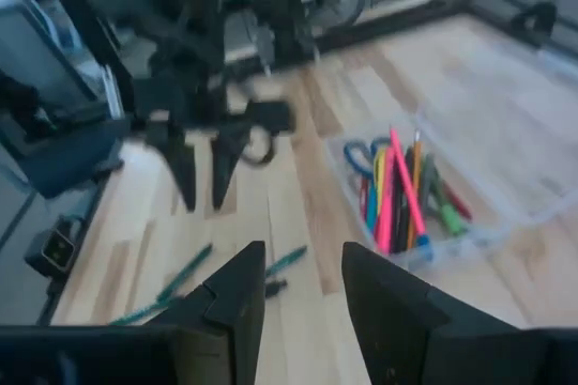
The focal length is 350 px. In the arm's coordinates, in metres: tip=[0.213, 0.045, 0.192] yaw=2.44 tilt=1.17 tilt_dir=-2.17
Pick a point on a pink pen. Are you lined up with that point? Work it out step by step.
Pink pen: pixel (385, 210)
Going straight down, the gripper lands: below the picture
Error right in the picture: about 0.063 m
Error up in the picture: about 0.181 m
Picture right, in the arm's axes = (cos(yaw), sin(yaw)) = (cos(2.44), sin(2.44)) = (-0.764, 0.645)
Picture up, in the arm's axes = (-sin(yaw), cos(yaw)) = (-0.645, -0.764)
Move = error right * picture right + error up * picture up = 0.063 * (-0.764, 0.645) + 0.181 * (-0.645, -0.764) = (-0.165, -0.098) m
Goal = tip + move = (0.213, 0.045) + (-0.165, -0.098) = (0.048, -0.053) m
Length of the move = sqrt((-0.165)^2 + (-0.098)^2) = 0.192 m
Lined up (within 0.02 m)? 0.192 >= 0.02, so no
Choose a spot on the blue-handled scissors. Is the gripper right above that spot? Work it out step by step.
Blue-handled scissors: pixel (360, 153)
Going straight down, the gripper lands: below the picture
Error right in the picture: about 0.059 m
Error up in the picture: about 0.312 m
Picture right, in the arm's axes = (cos(yaw), sin(yaw)) = (cos(2.44), sin(2.44)) = (-0.764, 0.645)
Picture up, in the arm's axes = (-sin(yaw), cos(yaw)) = (-0.645, -0.764)
Move = error right * picture right + error up * picture up = 0.059 * (-0.764, 0.645) + 0.312 * (-0.645, -0.764) = (-0.246, -0.200) m
Goal = tip + move = (0.213, 0.045) + (-0.246, -0.200) = (-0.033, -0.155) m
Length of the move = sqrt((-0.246)^2 + (-0.200)^2) = 0.317 m
Lined up (within 0.02 m)? 0.317 >= 0.02, so no
